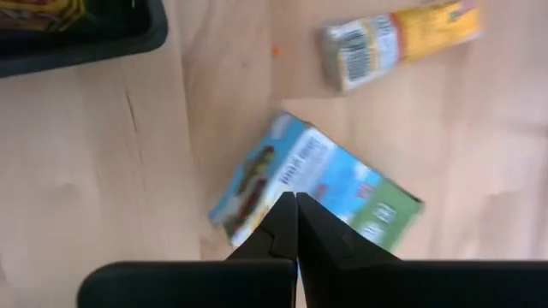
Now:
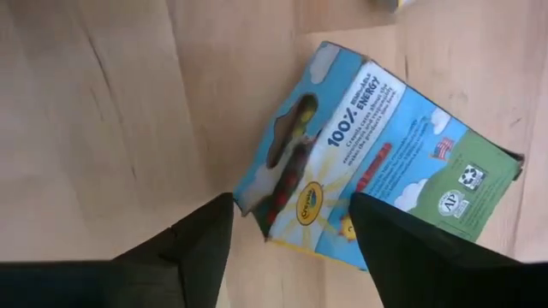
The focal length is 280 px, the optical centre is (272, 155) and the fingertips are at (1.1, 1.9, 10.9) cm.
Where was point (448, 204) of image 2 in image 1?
[367, 231]
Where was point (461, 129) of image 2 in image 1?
[378, 178]
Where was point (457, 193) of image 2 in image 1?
[374, 224]
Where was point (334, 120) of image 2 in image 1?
[284, 166]
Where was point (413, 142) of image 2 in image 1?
[342, 185]
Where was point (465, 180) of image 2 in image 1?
[380, 215]
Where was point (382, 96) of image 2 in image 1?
[319, 151]
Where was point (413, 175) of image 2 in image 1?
[342, 208]
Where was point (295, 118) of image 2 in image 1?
[259, 161]
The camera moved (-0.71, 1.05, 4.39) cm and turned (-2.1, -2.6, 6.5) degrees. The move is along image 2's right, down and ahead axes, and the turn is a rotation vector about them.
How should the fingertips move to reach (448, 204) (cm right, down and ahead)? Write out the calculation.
In image 1: (367, 231)
Lens distortion: small
Without the rotation = (367, 231) rotated by (2.1, 2.6, -6.5) degrees = (388, 209)
Disparity in x = 388 - 448 = -60 px
Pixels from centre = 388 - 272 = 116 px
Depth = (focal length · move right - pixels from centre · move ahead) / disparity = (280 · (-0.71) - 116 · 4.39) / (-60) = (-198.8 - 509.24) / (-60) = -708.04 / (-60) = 11.8 cm
Right of the camera = (x - centre x) · depth / focal length = (448 - 272) · 11.8 / 280 = 7.4 cm
Down from the camera = (y - centre y) · depth / focal length = (204 - 155) · 11.8 / 280 = 2.1 cm
Offset = (right, down, depth) - fingertips = (7.4, 2.1, 11.8) - (1.1, 1.9, 10.9) = (6.3, 0.2, 0.9) cm
Between the fingers? no
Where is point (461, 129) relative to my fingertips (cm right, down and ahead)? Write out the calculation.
In image 1: (378, 178)
Lens distortion: small
Without the rotation = (378, 178) rotated by (2.1, 2.6, -6.5) degrees = (394, 155)
Disparity in x = 394 - 461 = -67 px
Pixels from centre = 394 - 272 = 122 px
Depth = (focal length · move right - pixels from centre · move ahead) / disparity = (280 · (-0.71) - 122 · 4.39) / (-67) = (-198.8 - 535.58) / (-67) = -734.38 / (-67) = 11.0 cm
Right of the camera ≈ 7.6 cm
Down from the camera ≈ -1.0 cm
Offset = (right, down, depth) - fingertips = (7.6, -1.0, 11.0) - (1.1, 1.9, 10.9) = (6.5, -2.9, 0.1) cm
Between the fingers? no
